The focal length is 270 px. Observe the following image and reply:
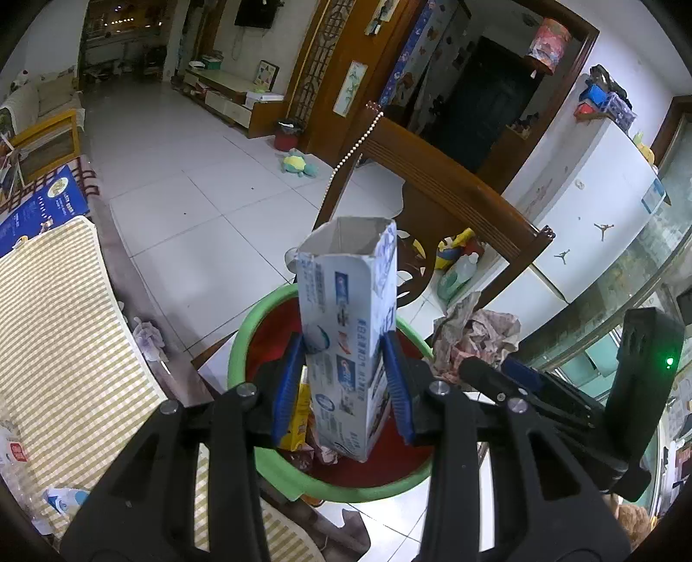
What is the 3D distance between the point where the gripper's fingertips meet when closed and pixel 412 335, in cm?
22.0

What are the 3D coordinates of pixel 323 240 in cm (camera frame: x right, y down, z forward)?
(-0.8, -1.2, 10.0)

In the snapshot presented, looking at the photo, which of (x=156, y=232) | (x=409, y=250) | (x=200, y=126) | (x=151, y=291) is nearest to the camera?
(x=409, y=250)

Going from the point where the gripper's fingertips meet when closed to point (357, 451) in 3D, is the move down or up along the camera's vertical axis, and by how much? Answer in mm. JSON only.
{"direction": "down", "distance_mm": 71}

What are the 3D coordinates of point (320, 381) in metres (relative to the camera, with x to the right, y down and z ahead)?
(-0.011, 0.052, 0.117)

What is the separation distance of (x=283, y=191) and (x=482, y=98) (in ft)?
9.965

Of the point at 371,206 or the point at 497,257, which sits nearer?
the point at 497,257

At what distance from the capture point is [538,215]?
956 millimetres

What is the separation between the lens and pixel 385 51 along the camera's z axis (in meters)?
1.447

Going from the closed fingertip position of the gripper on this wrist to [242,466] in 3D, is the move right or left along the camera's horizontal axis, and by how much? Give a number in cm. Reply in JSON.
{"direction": "left", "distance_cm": 2.3}

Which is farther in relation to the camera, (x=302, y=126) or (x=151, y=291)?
(x=302, y=126)

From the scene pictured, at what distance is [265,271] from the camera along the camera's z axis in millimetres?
1270

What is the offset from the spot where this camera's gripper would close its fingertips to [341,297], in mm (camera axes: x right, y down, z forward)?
(-1, -26, -40)

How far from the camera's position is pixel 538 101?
220.5 cm

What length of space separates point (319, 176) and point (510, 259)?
1.859 m

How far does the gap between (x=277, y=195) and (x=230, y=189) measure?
1.057ft

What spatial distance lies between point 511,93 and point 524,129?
0.727m

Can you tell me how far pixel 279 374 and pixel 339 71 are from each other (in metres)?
2.300

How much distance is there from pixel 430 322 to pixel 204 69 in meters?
3.772

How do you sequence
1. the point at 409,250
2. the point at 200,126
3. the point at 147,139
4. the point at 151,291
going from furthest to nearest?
the point at 200,126 → the point at 147,139 → the point at 151,291 → the point at 409,250

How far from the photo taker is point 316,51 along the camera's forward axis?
1.668m

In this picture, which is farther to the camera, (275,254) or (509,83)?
(509,83)

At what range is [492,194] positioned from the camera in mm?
401

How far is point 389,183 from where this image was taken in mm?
2405

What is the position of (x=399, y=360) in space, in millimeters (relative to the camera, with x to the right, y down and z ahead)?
(20, 33, 93)

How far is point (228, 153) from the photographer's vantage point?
6.089ft

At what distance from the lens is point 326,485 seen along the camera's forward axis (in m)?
0.151
